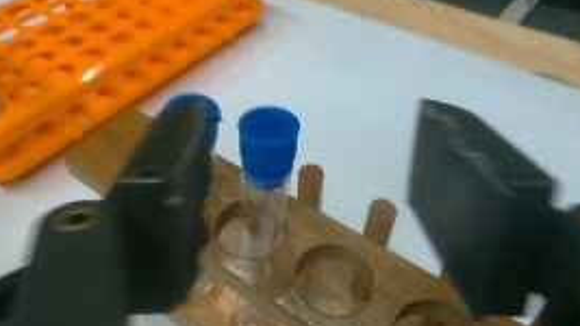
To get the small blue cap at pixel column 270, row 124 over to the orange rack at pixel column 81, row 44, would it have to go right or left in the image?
left
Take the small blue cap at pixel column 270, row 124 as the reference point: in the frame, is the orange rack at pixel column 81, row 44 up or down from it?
up
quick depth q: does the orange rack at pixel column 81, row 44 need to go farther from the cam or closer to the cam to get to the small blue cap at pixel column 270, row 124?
closer
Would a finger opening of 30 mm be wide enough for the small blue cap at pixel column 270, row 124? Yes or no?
Yes.
